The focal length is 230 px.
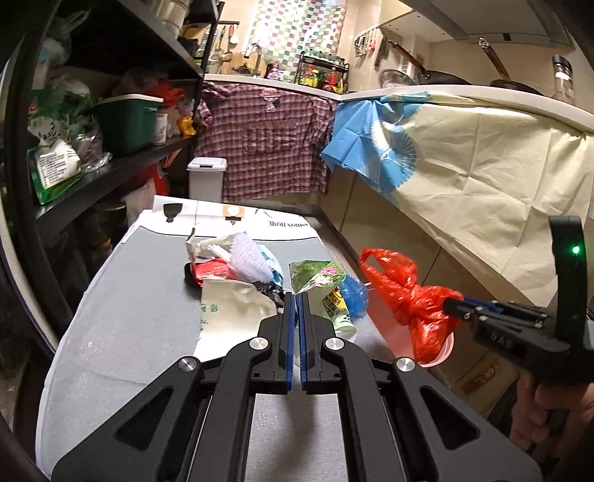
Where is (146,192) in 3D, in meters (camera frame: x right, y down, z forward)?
(-0.502, -0.162, 0.629)

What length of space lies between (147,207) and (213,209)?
30.4 centimetres

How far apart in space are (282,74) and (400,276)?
6.230 ft

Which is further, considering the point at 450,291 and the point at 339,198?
the point at 339,198

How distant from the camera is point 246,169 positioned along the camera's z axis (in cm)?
124.7

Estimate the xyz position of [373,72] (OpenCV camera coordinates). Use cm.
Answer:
(51.3, -113.9, 116.4)

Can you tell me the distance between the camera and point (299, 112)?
3.784ft

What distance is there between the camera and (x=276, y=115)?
44.67 inches

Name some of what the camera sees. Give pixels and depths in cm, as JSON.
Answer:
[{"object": "grey table", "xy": [141, 326], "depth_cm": 23.9}, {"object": "white lidded bin", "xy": [206, 178], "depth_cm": 101.5}, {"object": "plaid shirt", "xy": [267, 137], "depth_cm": 118.9}]

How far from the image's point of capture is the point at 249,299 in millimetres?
275

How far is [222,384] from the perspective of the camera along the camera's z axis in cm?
5.7

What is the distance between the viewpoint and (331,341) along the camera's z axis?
81 mm

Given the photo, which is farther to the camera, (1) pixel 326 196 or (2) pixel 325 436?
(1) pixel 326 196

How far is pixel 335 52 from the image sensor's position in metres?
1.420

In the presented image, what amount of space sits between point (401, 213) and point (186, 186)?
3.559ft

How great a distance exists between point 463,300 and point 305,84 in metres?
1.763

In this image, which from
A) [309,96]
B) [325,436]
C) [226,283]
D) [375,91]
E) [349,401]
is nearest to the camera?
[349,401]

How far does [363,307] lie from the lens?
13.46 inches
